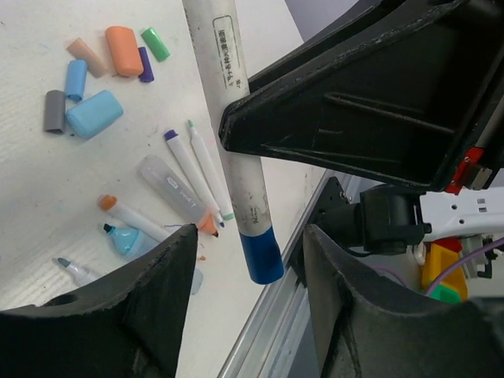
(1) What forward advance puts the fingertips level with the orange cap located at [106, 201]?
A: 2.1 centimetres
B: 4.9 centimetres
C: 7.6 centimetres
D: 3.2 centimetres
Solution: C
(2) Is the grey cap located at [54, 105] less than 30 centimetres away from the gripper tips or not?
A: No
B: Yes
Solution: B
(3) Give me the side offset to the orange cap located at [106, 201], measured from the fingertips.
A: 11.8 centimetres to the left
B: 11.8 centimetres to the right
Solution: A
